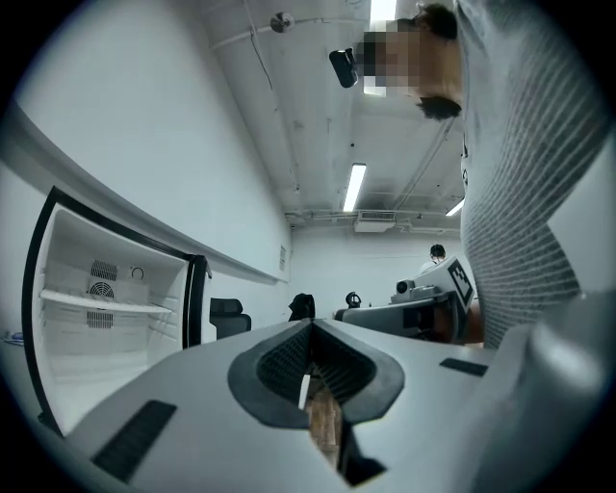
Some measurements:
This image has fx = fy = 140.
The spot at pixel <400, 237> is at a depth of 12.9 feet.
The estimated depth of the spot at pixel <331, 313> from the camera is 11.5 feet.
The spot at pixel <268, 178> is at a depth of 8.4 feet.
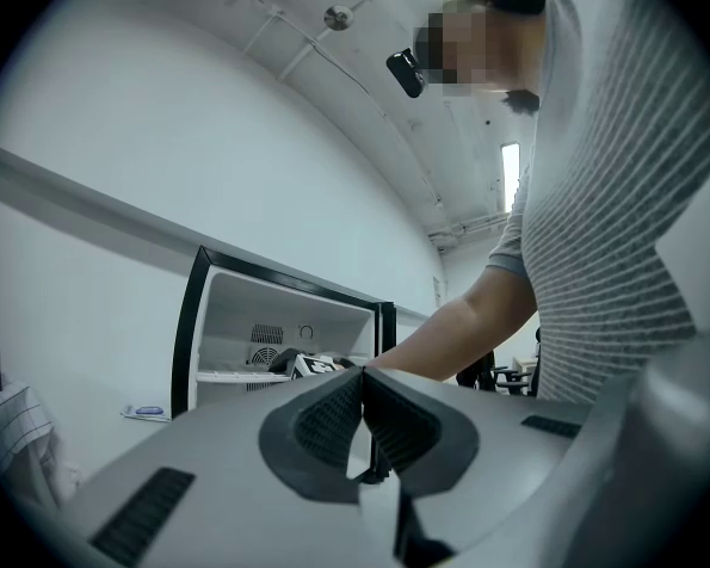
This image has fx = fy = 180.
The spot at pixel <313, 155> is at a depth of 4.0 feet.
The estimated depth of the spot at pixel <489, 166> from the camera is 6.4 feet.
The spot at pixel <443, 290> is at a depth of 11.6 feet.
